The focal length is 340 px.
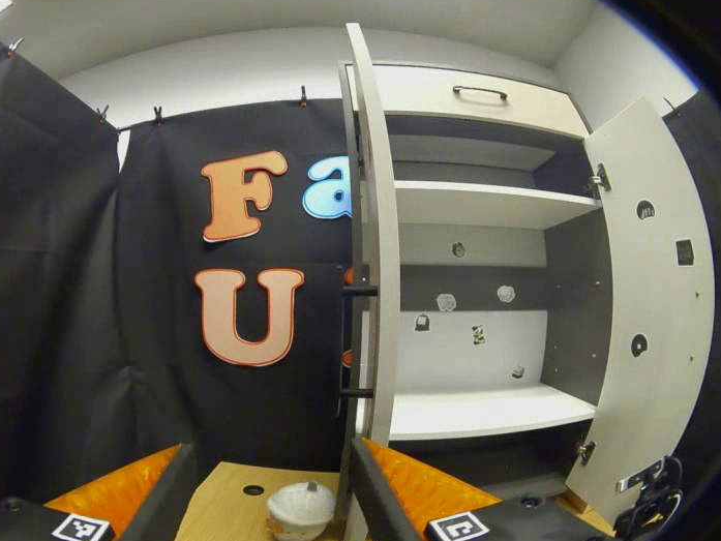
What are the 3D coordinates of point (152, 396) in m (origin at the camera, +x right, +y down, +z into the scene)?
(-0.689, 0.493, 0.886)

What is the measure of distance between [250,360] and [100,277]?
0.63 metres

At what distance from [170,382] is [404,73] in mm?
1261

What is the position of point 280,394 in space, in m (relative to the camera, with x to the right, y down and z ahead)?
(-0.242, 0.456, 0.975)

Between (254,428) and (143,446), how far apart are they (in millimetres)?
426

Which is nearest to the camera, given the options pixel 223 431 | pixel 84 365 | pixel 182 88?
pixel 84 365

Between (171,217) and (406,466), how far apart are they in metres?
1.23

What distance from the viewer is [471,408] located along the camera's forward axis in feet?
2.07

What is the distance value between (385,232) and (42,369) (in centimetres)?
97.6

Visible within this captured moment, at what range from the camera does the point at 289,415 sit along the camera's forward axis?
97.1 cm

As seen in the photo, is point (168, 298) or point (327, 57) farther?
point (327, 57)

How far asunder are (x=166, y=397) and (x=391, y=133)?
1.15m

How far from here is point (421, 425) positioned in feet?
1.73

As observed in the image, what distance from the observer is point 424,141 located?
732mm

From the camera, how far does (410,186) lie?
0.58m

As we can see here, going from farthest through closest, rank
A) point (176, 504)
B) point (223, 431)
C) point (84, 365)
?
point (223, 431) → point (84, 365) → point (176, 504)

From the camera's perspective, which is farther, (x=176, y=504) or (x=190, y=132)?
(x=190, y=132)

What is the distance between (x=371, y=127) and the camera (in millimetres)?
313

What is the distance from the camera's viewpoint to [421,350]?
85.3cm

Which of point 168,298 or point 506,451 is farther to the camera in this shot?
point 168,298

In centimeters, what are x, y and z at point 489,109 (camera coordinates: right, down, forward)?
(30.1, -38.4, 59.2)

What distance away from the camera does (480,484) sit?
561mm

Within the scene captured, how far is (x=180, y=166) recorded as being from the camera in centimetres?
109.5
